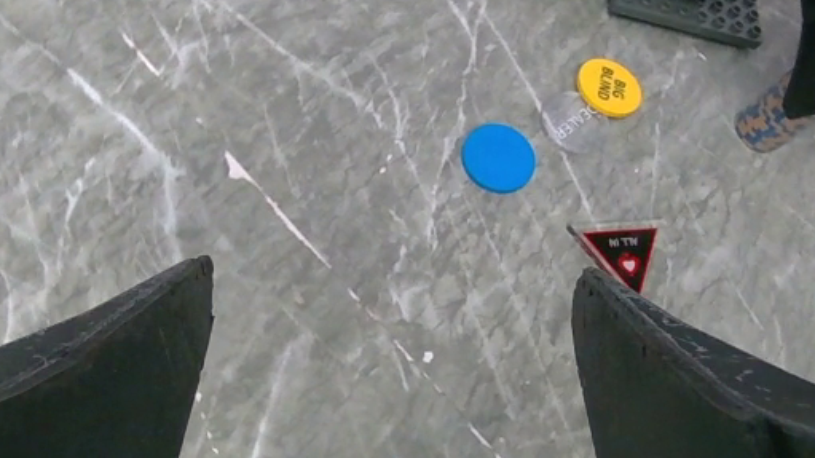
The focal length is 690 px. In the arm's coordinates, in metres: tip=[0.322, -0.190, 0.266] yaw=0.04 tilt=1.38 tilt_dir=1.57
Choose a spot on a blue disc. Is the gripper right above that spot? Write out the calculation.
Blue disc: pixel (498, 152)
Where the gripper would land: (322, 446)
Offset right in the picture ≈ 0.102 m
Offset up in the picture ≈ 0.188 m
Picture right, in the arm's axes = (cos(yaw), sin(yaw)) = (cos(0.04), sin(0.04)) = (0.999, 0.040)
Picture up, in the arm's axes = (-sin(yaw), cos(yaw)) = (-0.040, 0.999)
Move = offset right × picture right + offset up × picture up = 0.102 × (0.999, 0.040) + 0.188 × (-0.040, 0.999) = (0.094, 0.192) m
Goal = tip + move = (0.322, -0.190) + (0.094, 0.192) = (0.416, 0.002) m
Distance to move = √(0.094² + 0.192²) = 0.214 m
Lined up (within 0.02 m)? 0.214 ≥ 0.02, so no
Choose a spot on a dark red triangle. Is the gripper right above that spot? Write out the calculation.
Dark red triangle: pixel (621, 248)
Where the gripper would land: (322, 446)
Offset right in the picture ≈ 0.184 m
Offset up in the picture ≈ 0.129 m
Picture right, in the arm's axes = (cos(yaw), sin(yaw)) = (cos(0.04), sin(0.04)) = (0.999, 0.040)
Picture up, in the arm's axes = (-sin(yaw), cos(yaw)) = (-0.040, 0.999)
Move = offset right × picture right + offset up × picture up = 0.184 × (0.999, 0.040) + 0.129 × (-0.040, 0.999) = (0.179, 0.136) m
Goal = tip + move = (0.322, -0.190) + (0.179, 0.136) = (0.501, -0.054) m
Distance to move = √(0.179² + 0.136²) = 0.225 m
Lined up (within 0.02 m)? 0.225 ≥ 0.02, so no
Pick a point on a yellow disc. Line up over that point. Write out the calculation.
Yellow disc: pixel (606, 82)
Where the gripper would land: (322, 446)
Offset right in the picture ≈ 0.185 m
Offset up in the picture ≈ 0.255 m
Picture right, in the arm's axes = (cos(yaw), sin(yaw)) = (cos(0.04), sin(0.04)) = (0.999, 0.040)
Picture up, in the arm's axes = (-sin(yaw), cos(yaw)) = (-0.040, 0.999)
Move = offset right × picture right + offset up × picture up = 0.185 × (0.999, 0.040) + 0.255 × (-0.040, 0.999) = (0.175, 0.262) m
Goal = tip + move = (0.322, -0.190) + (0.175, 0.262) = (0.497, 0.072) m
Distance to move = √(0.175² + 0.262²) = 0.315 m
Lined up already (within 0.02 m)? 0.315 ≥ 0.02, so no
